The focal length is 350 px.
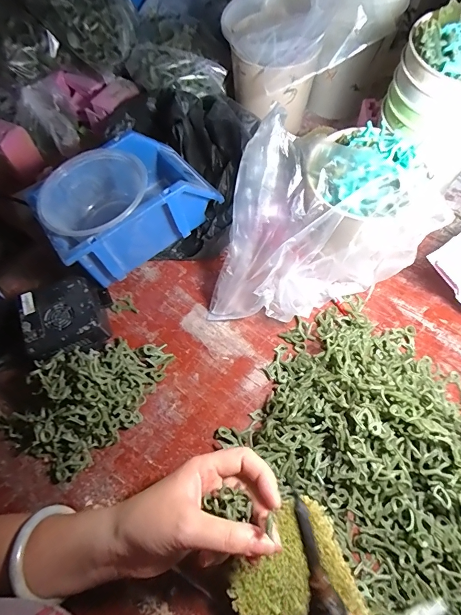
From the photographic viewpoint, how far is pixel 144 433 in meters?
0.367

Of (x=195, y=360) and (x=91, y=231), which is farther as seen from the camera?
(x=195, y=360)

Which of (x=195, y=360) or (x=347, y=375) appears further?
(x=195, y=360)

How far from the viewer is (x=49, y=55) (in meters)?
0.464

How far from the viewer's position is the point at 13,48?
439 mm

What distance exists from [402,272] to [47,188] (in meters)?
0.418

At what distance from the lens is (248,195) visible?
36.1 cm

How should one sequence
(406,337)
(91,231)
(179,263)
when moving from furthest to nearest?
(179,263), (406,337), (91,231)

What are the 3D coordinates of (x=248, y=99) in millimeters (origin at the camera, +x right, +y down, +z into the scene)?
(24, -273, 466)

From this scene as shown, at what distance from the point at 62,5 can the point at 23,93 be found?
133mm

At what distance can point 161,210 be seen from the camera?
36.3 centimetres

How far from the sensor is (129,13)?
0.469 meters

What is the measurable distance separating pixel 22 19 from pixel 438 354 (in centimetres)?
63.2

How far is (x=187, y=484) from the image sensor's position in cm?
27.9

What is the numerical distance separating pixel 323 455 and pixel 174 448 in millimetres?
148

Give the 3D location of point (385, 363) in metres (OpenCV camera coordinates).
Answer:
(0.157, 0.056, 0.359)

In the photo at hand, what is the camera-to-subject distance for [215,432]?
0.363 metres

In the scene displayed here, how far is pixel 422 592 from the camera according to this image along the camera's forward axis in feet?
0.945

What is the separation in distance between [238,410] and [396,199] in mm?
252

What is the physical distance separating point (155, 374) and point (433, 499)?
0.282 m

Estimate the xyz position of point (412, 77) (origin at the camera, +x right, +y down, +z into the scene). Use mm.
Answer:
(166, -210, 325)

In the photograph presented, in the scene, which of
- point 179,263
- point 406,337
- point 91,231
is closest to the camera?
point 91,231

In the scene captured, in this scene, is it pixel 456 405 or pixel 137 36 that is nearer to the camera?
pixel 456 405
